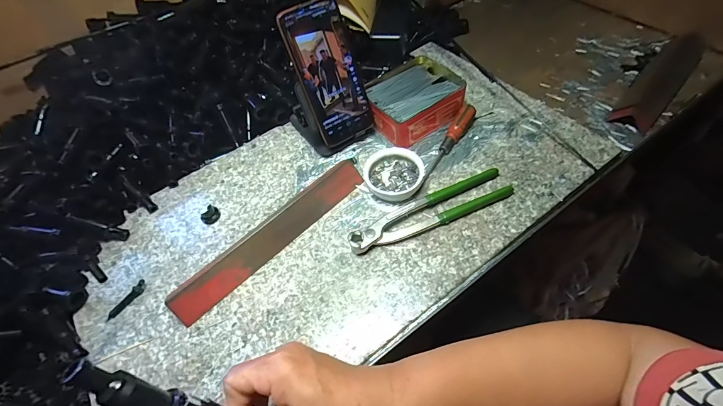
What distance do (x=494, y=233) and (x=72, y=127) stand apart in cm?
56.3

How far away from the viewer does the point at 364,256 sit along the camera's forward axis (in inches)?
15.91

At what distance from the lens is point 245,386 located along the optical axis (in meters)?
0.236

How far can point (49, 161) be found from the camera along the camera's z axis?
457 millimetres

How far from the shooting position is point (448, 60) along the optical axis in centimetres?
60.6

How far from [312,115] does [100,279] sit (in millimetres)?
324

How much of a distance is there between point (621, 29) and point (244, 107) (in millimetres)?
678

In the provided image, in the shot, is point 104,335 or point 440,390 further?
point 104,335

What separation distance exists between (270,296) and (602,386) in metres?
0.304

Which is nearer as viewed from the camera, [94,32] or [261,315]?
[261,315]

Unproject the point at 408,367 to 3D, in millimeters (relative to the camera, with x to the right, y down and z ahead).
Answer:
(34, 118, 256)

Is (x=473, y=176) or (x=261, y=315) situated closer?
(x=261, y=315)

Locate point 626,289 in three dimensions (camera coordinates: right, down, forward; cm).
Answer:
(92.5, 30.2, 124.9)

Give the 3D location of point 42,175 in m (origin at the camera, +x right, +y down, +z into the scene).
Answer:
(-0.405, -0.035, 0.454)

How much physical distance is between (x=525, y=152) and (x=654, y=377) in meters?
0.294

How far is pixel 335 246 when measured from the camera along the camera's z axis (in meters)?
0.417

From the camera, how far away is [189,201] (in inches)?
19.13

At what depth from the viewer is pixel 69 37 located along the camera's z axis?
0.536m

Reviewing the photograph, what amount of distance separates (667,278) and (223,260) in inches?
54.13

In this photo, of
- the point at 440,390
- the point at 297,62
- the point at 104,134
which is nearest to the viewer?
the point at 440,390

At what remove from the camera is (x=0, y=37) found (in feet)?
1.629

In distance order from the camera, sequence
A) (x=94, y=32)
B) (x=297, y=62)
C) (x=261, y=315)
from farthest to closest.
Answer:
1. (x=94, y=32)
2. (x=297, y=62)
3. (x=261, y=315)

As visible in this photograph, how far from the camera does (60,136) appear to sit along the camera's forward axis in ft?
1.606
